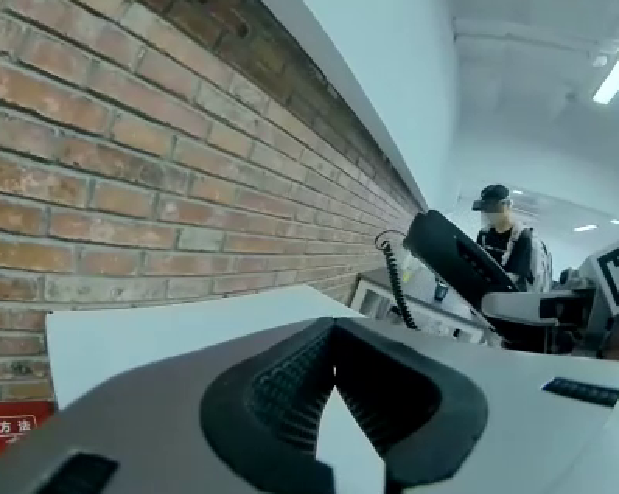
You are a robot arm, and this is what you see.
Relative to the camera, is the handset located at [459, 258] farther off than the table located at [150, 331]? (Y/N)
N
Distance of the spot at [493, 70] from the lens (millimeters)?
1595 mm
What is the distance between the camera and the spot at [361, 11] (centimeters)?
39.6 cm
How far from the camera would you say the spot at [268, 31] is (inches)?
15.5 in
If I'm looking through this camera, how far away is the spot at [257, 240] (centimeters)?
64.7 cm
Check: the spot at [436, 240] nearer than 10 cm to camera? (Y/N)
N
